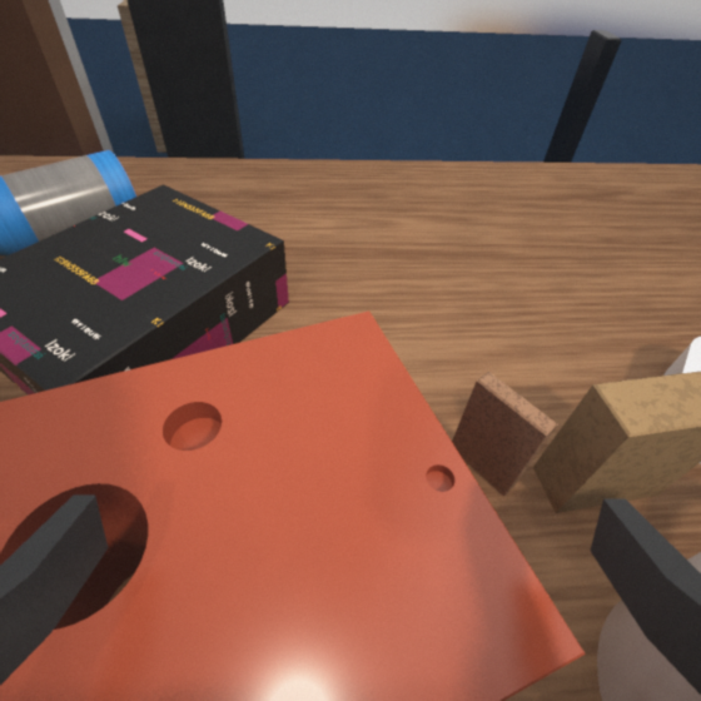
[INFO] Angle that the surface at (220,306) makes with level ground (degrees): 90°
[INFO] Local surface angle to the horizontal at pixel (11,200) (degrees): 41°
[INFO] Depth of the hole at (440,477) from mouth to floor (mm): 4 mm
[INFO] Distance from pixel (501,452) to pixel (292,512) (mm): 104 mm
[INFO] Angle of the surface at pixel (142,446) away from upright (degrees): 90°
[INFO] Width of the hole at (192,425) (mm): 18 mm
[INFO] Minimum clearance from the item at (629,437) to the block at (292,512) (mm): 60 mm
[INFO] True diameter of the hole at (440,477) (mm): 9 mm
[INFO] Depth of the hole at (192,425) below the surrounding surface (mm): 9 mm
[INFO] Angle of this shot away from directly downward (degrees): 42°
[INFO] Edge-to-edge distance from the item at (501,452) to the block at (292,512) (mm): 33 mm
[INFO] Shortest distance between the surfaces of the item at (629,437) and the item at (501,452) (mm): 13 mm
